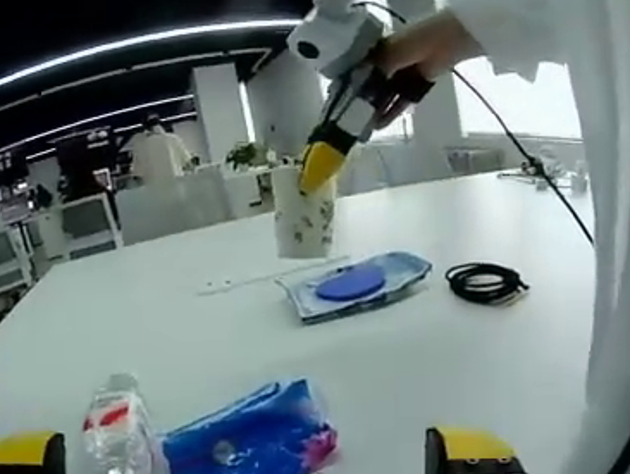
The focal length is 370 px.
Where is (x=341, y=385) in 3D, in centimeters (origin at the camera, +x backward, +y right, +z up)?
(-33.0, 2.9, -14.1)

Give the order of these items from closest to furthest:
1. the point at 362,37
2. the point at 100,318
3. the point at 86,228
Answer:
the point at 362,37, the point at 100,318, the point at 86,228

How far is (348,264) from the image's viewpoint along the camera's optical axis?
650 millimetres

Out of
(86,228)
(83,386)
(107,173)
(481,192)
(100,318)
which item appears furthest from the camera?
(107,173)

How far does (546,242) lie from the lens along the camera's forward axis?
63.9 centimetres

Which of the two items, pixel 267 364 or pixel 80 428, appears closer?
pixel 80 428

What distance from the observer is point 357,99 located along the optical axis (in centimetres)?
30.5

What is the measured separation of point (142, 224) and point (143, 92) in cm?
526.2

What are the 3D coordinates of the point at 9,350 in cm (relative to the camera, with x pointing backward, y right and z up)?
(-43.3, -51.3, -18.5)

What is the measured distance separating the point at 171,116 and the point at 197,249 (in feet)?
18.36

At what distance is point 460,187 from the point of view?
1308 millimetres

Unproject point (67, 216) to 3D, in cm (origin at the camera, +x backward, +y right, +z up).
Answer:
(-216.1, -173.9, 19.0)

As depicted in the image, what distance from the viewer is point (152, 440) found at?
262mm

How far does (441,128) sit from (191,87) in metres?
4.39

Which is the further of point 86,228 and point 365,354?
point 86,228

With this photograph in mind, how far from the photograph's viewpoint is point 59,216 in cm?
213.8

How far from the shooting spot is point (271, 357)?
38.9 centimetres

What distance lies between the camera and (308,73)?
16.105 feet

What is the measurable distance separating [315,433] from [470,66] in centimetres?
305.6

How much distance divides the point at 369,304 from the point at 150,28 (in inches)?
178.46

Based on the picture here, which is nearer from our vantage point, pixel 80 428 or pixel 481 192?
pixel 80 428

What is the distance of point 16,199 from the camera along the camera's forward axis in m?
2.69

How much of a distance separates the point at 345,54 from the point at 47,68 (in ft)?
16.53
